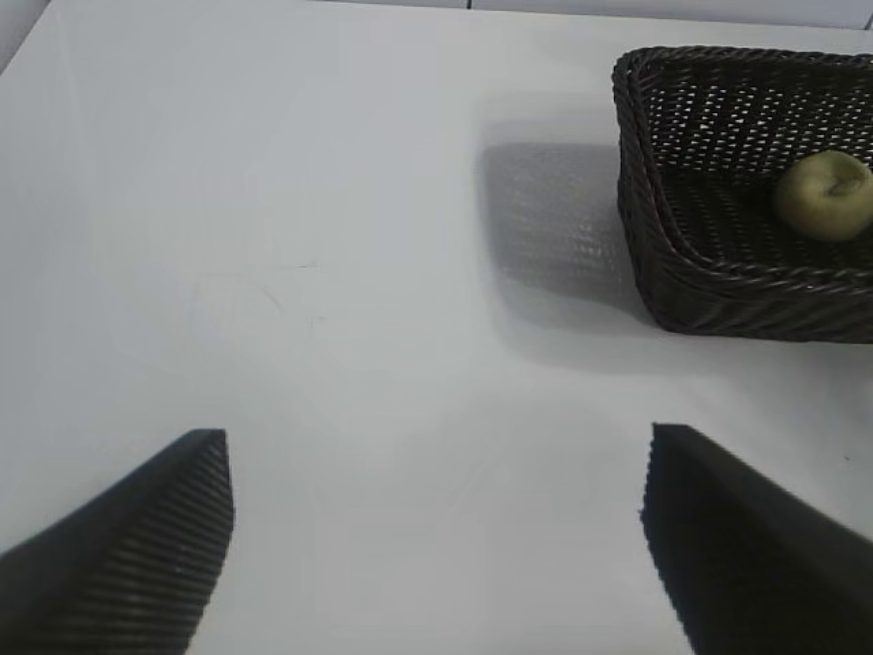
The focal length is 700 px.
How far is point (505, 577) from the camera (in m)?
0.324
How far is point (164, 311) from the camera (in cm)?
40.2
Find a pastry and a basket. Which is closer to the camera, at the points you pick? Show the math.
Pastry: at (825, 195), depth ≈ 46.7 cm
Basket: at (655, 205), depth ≈ 38.0 cm
Comparison: 38.0 < 46.7
Closer to the camera: basket
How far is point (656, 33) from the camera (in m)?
0.631
